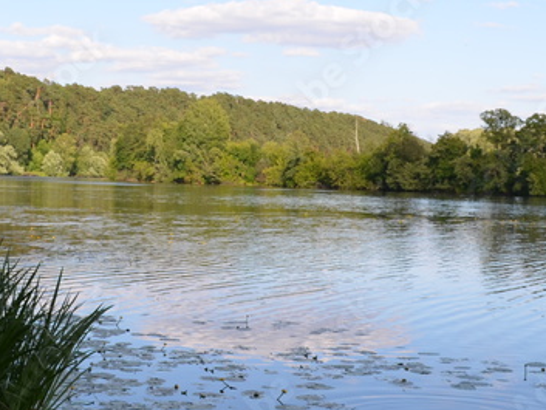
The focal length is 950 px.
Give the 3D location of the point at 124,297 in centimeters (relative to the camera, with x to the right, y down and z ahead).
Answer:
(-289, 178, 1839)

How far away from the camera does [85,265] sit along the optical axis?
74.9 ft

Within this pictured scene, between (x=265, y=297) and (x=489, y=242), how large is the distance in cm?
1794

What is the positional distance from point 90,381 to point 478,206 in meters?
59.3

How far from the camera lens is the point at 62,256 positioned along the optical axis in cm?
2414

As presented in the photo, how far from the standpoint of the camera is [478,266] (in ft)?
89.3

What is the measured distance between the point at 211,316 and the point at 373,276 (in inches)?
324

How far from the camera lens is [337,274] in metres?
24.3

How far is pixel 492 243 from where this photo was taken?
35225 millimetres

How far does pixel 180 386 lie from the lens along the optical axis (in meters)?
11.4

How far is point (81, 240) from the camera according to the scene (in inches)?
1153

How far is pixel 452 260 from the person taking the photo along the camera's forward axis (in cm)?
2864

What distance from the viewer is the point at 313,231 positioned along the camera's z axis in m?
39.1

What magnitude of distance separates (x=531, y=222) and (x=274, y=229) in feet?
55.7

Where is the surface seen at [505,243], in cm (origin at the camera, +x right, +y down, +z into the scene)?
(815, 129, 3541)

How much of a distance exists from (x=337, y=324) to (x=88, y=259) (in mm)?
9380

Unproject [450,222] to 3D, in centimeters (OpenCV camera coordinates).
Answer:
(853, 72, 4801)

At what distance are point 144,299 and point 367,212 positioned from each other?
39.0 metres

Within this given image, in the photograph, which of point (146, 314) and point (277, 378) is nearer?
point (277, 378)
